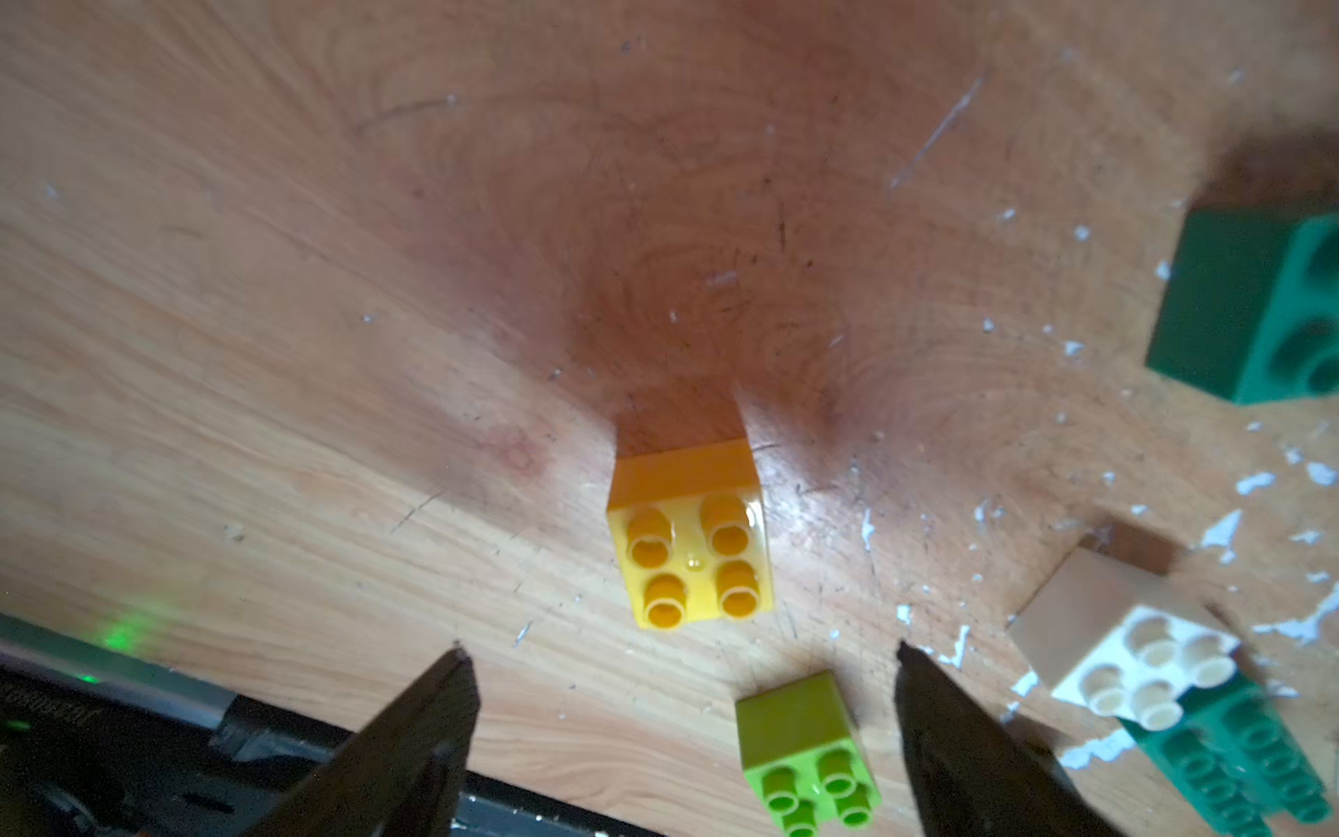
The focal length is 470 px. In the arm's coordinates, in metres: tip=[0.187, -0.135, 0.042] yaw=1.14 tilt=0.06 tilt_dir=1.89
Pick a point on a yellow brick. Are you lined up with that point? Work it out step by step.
Yellow brick: pixel (685, 498)
Where the gripper would land: (676, 633)
Error right in the image: about 0.002 m
Error up in the image: about 0.031 m
Image right, in the arm's axes = (cos(yaw), sin(yaw)) = (cos(1.14), sin(1.14)) = (0.418, 0.909)
Image up, in the arm's axes = (-sin(yaw), cos(yaw)) = (-0.909, 0.418)
Move = error right * image right + error up * image up = 0.002 * (0.418, 0.909) + 0.031 * (-0.909, 0.418) = (-0.027, 0.015) m
New position = tip + move = (0.187, -0.135) + (-0.027, 0.015) = (0.160, -0.120) m
Length of the move = sqrt((-0.027)^2 + 0.015^2) = 0.031 m
Lined up (within 0.02 m)? 0.031 >= 0.02, so no
